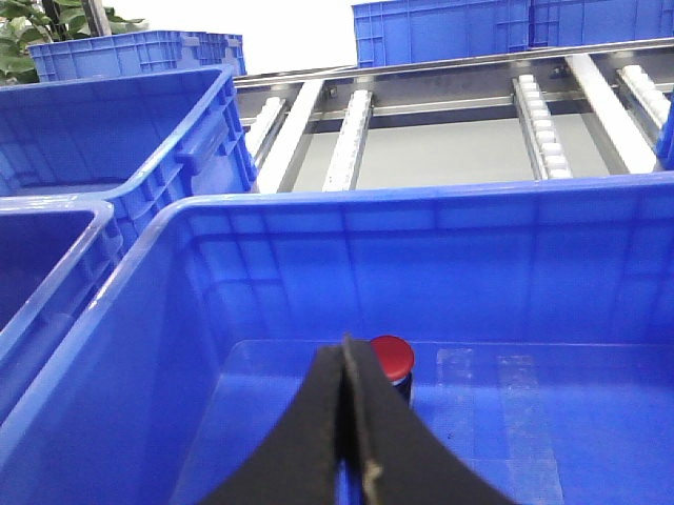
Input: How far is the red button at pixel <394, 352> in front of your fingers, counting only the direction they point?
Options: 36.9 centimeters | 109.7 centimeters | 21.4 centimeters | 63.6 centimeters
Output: 21.4 centimeters
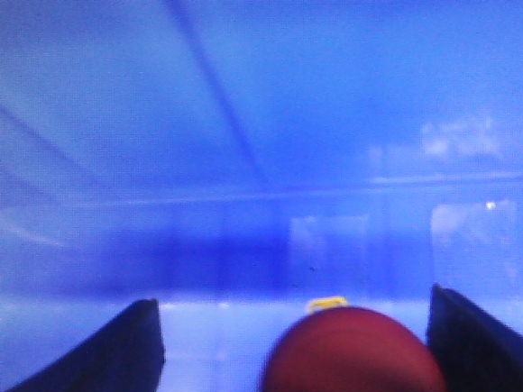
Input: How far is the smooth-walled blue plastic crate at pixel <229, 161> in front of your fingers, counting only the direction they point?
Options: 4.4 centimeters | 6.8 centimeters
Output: 4.4 centimeters
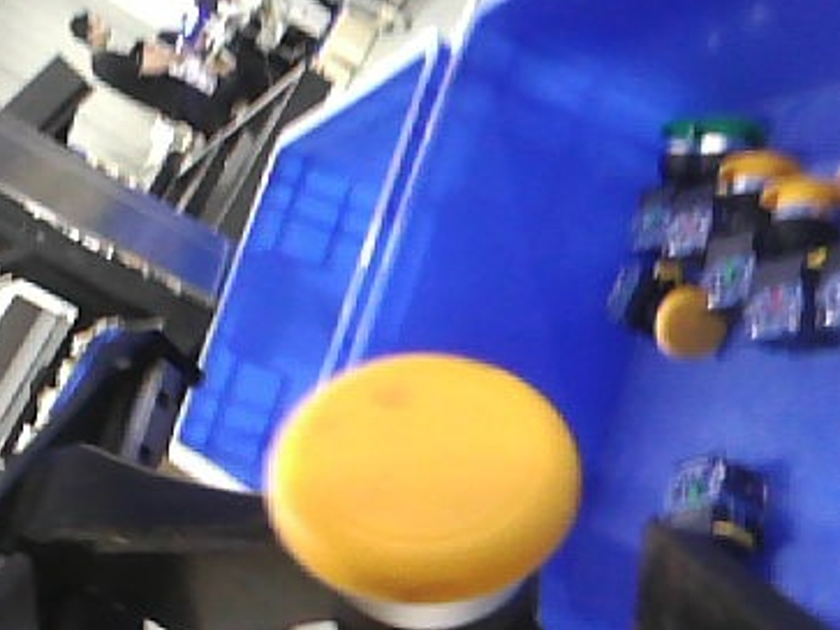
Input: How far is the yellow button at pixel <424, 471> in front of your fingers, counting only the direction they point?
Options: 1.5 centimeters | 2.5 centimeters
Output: 2.5 centimeters
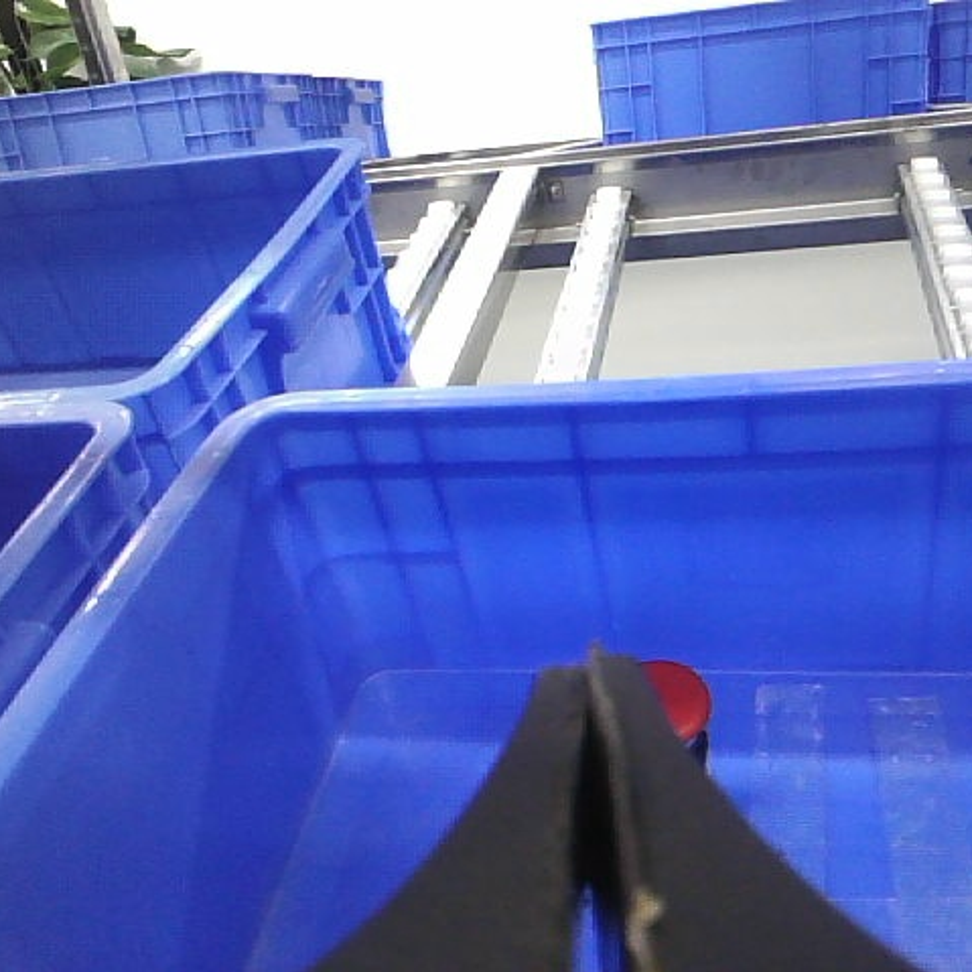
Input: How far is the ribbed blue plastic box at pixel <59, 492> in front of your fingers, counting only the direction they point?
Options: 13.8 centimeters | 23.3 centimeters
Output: 23.3 centimeters
